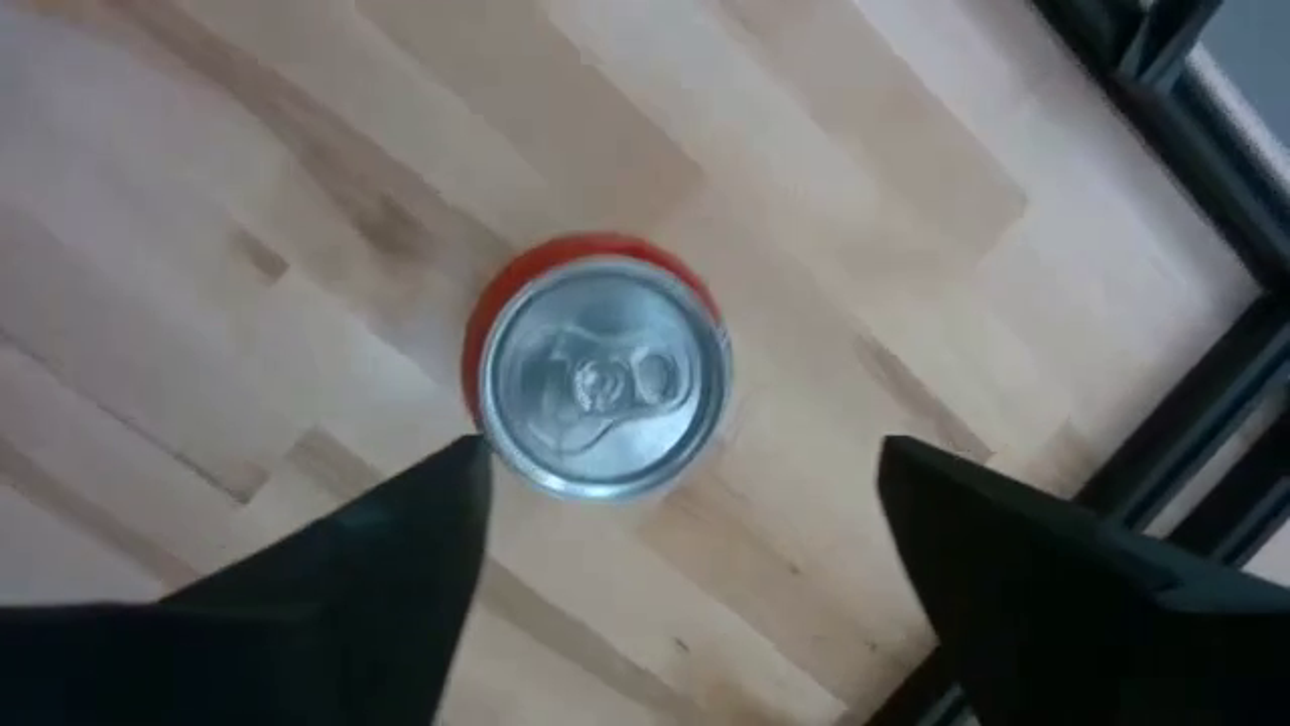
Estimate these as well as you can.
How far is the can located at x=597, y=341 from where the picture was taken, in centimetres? 14.0 centimetres.
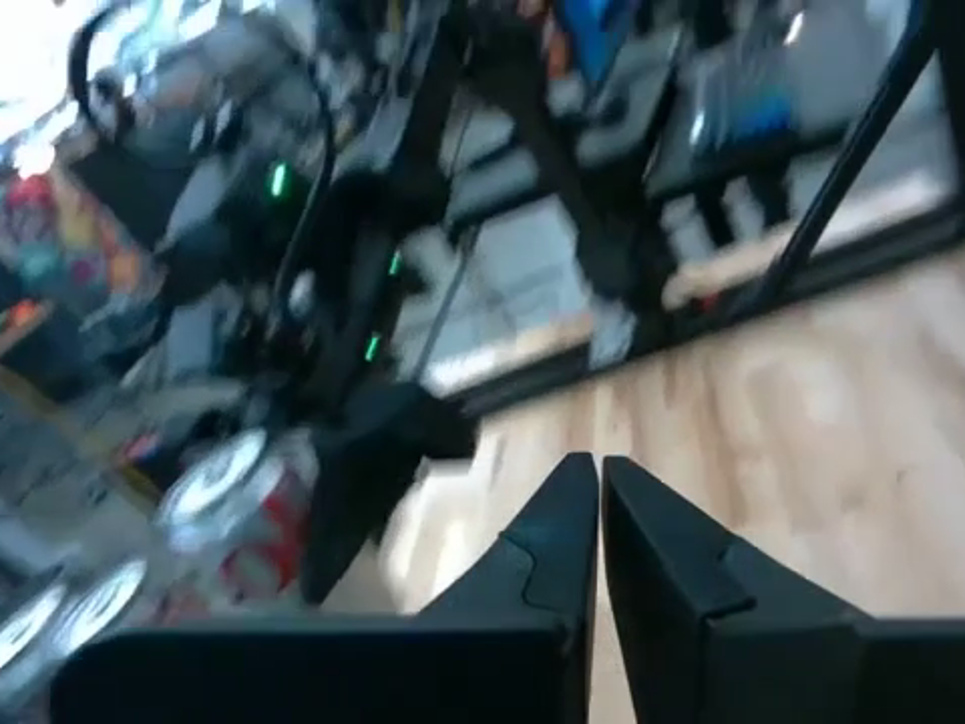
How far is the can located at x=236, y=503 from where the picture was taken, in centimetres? 29.5 centimetres.
